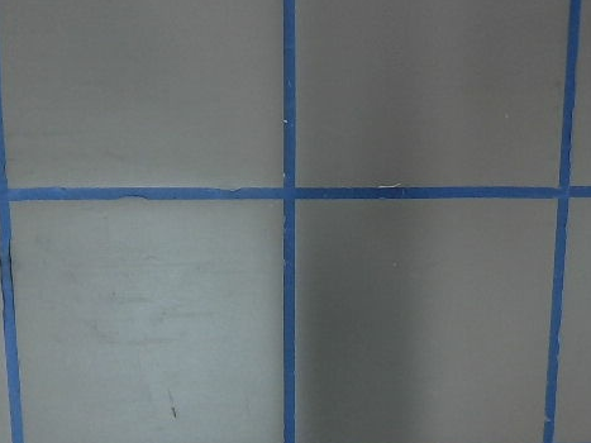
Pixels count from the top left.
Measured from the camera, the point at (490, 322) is 0.520 m away.
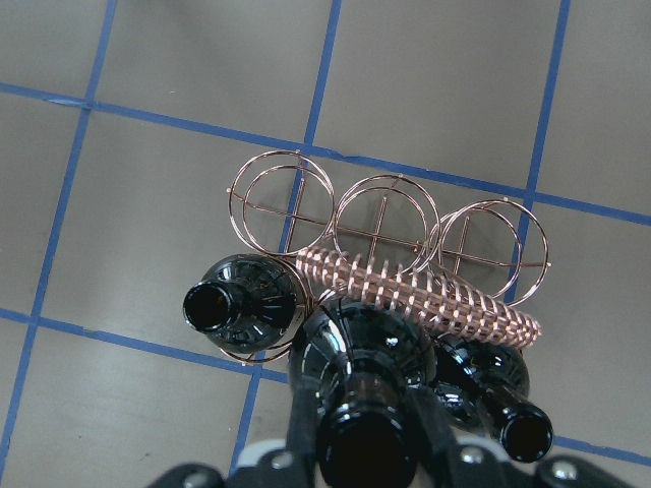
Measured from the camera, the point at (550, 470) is 0.104 m away.
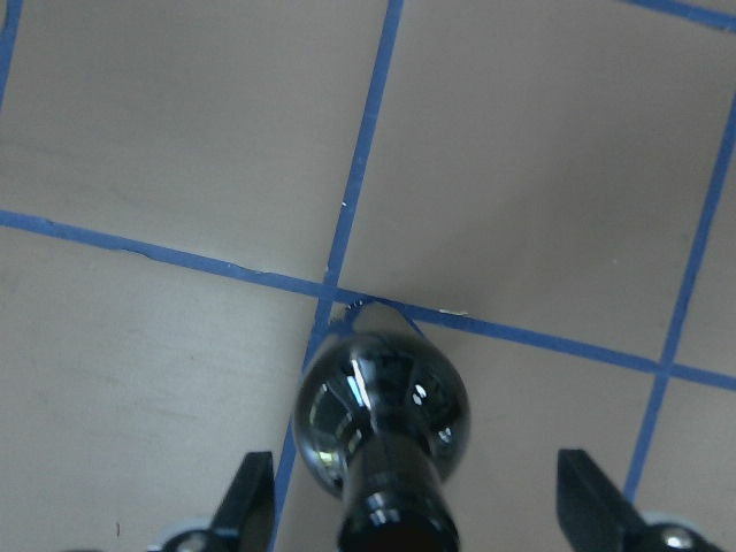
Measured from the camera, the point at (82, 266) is 0.358 m away.
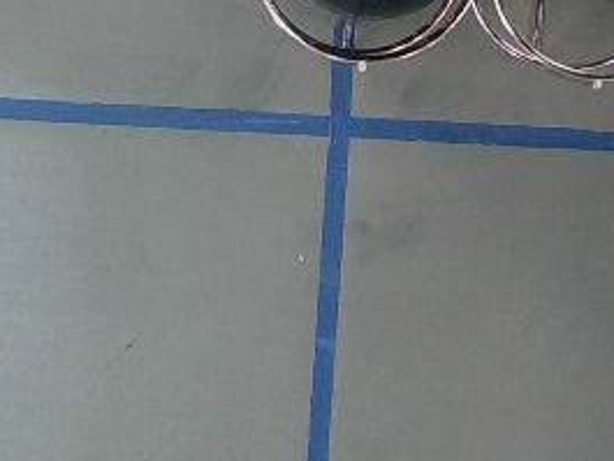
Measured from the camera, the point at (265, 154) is 0.501 m away.
